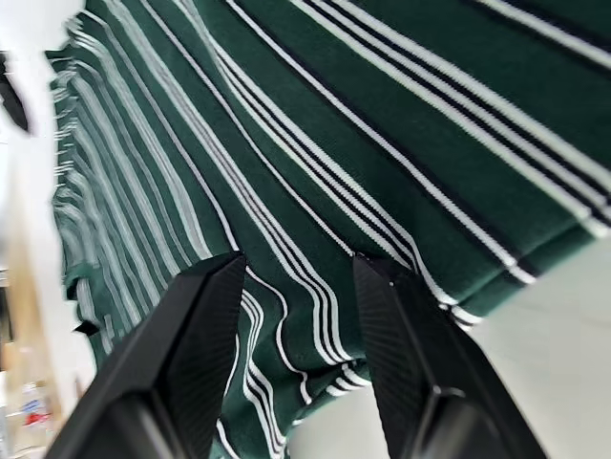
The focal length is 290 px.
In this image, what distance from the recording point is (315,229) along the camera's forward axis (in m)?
0.104

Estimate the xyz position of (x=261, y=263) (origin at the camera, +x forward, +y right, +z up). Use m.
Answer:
(0.127, -0.021, -0.008)

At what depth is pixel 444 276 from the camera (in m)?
0.077

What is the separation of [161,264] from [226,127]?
109 millimetres

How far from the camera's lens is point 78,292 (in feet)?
0.972

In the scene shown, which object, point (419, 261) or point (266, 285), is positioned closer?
point (419, 261)

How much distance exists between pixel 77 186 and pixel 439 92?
0.333 metres

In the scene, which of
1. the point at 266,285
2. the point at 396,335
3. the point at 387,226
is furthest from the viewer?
the point at 266,285

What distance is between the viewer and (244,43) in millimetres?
115

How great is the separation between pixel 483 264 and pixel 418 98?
4.7 centimetres

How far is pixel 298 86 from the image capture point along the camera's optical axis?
0.102 metres

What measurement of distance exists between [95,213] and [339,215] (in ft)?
0.861

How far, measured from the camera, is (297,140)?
10.7cm

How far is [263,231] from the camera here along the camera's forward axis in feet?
0.410

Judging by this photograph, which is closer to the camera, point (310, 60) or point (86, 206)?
point (310, 60)

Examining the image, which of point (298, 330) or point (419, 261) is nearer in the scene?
point (419, 261)

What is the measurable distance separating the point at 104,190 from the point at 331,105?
0.231m

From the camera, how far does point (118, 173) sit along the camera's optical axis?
8.71 inches

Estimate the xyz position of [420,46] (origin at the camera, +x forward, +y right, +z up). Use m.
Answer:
(0.076, 0.030, 0.052)

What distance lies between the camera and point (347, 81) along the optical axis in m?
0.091

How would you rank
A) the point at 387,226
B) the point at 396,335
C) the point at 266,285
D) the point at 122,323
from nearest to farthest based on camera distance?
1. the point at 396,335
2. the point at 387,226
3. the point at 266,285
4. the point at 122,323

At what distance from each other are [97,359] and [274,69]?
0.286 m

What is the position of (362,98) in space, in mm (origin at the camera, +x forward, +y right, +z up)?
(89, 17, 45)
